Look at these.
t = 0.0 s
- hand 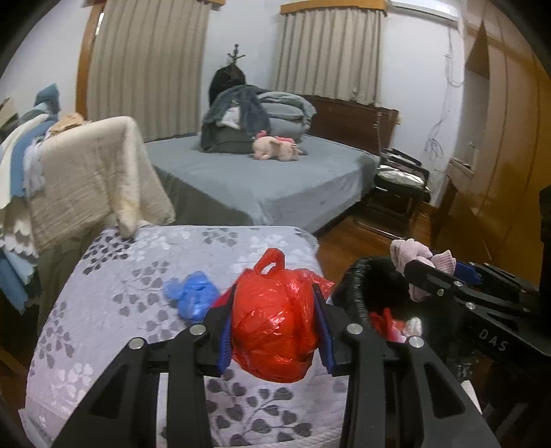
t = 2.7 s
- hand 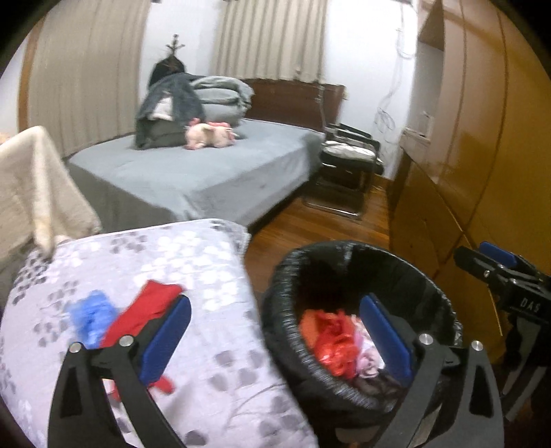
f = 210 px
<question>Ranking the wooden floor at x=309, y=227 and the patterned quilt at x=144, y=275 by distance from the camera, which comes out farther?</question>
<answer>the wooden floor</answer>
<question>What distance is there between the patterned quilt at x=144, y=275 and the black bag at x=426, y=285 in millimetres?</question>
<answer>525 millimetres</answer>
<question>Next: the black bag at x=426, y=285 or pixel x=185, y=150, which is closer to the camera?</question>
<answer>the black bag at x=426, y=285</answer>
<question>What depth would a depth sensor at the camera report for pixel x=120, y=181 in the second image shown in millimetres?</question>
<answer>727 millimetres</answer>
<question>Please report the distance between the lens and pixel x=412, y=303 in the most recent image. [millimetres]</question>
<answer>349 millimetres</answer>
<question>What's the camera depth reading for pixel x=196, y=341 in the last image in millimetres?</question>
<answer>232 millimetres</answer>
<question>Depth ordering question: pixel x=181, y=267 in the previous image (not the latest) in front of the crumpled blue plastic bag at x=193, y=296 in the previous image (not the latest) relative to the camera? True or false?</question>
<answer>false</answer>
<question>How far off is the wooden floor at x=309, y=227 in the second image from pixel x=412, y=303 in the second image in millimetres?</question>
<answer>1051 millimetres</answer>
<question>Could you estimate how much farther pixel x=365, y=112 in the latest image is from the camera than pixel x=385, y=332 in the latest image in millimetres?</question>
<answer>1747 millimetres</answer>
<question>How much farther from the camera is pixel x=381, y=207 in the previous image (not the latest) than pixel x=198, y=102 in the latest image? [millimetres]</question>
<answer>777 millimetres</answer>
